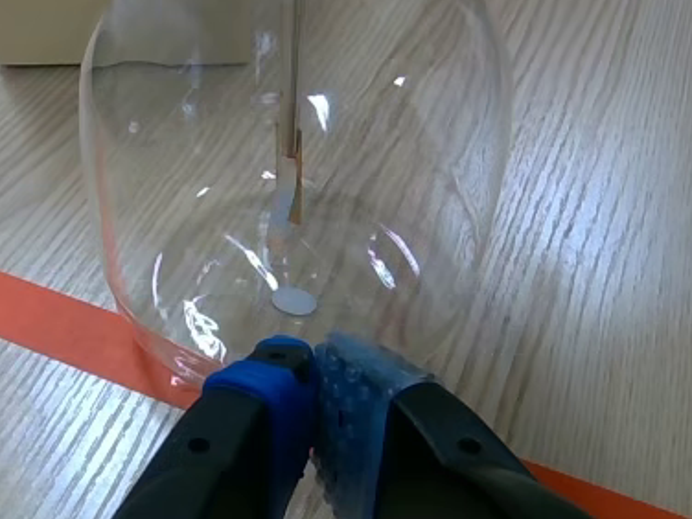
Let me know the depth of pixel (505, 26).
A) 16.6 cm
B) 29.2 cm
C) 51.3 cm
B)
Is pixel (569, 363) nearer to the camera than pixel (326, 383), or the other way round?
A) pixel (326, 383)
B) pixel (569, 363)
A)
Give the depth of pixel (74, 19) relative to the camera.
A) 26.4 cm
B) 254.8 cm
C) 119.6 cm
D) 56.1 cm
A)
